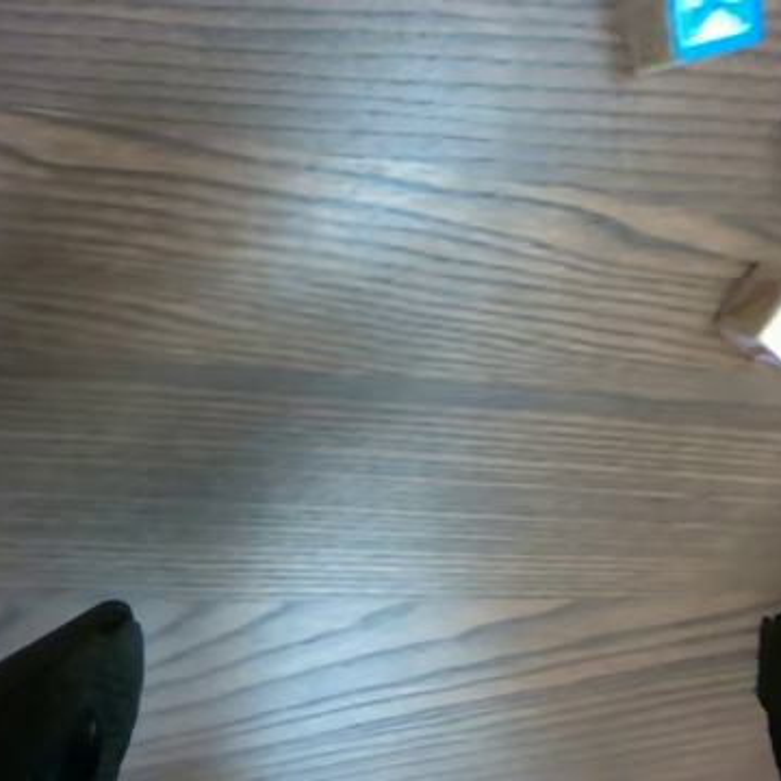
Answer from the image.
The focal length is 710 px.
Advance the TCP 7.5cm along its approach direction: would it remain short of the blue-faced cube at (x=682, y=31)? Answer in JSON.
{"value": true}
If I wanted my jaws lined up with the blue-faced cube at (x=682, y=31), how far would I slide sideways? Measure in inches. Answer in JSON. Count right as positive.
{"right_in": 2.9}
